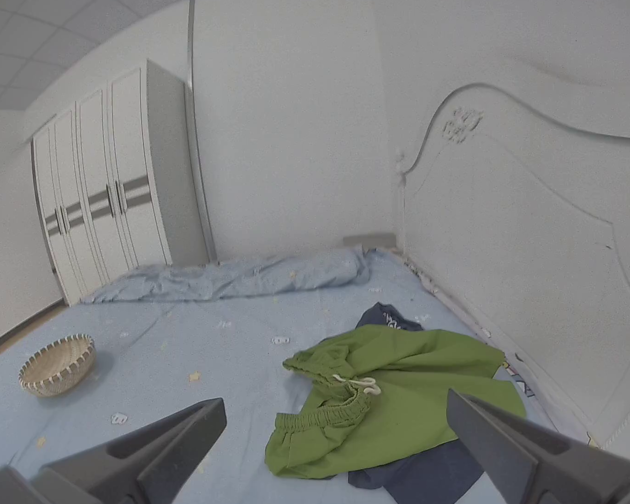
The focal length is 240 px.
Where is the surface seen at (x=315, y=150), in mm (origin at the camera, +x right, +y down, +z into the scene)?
(-4, -796, 1813)

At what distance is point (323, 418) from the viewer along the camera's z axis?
11.65 inches

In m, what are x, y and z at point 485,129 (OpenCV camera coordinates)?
(0.399, -0.306, 0.463)

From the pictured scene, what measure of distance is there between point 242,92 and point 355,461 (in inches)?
89.24

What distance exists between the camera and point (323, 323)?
2.207 feet

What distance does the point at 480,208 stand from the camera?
530 mm

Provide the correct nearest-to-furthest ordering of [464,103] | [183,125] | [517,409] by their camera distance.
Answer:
[517,409] < [464,103] < [183,125]

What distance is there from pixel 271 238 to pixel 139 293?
3.735 feet

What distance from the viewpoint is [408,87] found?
3.275 feet

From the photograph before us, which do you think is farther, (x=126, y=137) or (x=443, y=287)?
(x=126, y=137)

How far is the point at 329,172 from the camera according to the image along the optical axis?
1.847 metres

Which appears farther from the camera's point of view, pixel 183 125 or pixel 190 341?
pixel 183 125

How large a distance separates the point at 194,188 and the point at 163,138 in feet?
1.653

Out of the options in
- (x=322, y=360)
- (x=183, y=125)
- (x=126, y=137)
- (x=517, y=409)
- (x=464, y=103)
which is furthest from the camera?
(x=183, y=125)

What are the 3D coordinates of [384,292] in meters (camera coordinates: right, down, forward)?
(0.253, 0.143, 0.833)

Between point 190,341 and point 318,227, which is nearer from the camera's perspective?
point 190,341

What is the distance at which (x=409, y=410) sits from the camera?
0.974 feet

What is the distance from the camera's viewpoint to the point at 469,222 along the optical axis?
59.3 cm

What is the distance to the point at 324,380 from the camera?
1.168ft

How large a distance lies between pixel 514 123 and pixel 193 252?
79.56 inches

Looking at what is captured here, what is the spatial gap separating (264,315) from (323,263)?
0.363 meters

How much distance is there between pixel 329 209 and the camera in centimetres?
190.6

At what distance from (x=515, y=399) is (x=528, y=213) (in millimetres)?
344
